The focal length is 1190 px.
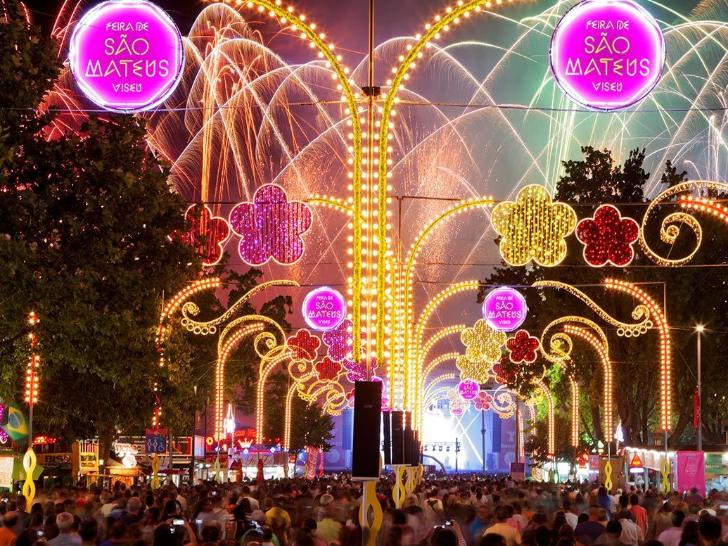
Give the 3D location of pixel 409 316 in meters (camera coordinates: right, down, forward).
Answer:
(1.17, 1.13, 30.97)

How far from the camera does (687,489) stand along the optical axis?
31.3 metres

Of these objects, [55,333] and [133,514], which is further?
[55,333]

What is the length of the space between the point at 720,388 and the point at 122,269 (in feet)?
132

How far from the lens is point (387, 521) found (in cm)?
1624

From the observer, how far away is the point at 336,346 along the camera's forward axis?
145 ft

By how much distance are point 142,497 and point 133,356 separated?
283 cm

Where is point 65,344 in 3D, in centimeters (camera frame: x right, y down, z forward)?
(-518, 124, 2054)

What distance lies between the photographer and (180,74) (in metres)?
16.1

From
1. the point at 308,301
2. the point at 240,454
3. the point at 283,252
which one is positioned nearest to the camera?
the point at 283,252

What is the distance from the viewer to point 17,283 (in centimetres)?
1881

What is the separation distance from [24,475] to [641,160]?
109 feet

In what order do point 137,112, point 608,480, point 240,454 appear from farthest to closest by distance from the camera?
point 240,454, point 608,480, point 137,112

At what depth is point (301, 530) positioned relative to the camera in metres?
12.5

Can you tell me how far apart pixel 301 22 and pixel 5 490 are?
1275 inches

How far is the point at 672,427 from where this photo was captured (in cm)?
6949

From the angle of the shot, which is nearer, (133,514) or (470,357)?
(133,514)

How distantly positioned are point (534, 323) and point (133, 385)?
31.9 metres

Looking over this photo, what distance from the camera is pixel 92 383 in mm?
45527

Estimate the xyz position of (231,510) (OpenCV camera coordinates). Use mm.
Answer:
(-2034, 3652, 18279)

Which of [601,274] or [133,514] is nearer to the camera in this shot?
[133,514]

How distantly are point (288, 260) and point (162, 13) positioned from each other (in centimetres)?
1063

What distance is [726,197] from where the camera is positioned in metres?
53.0
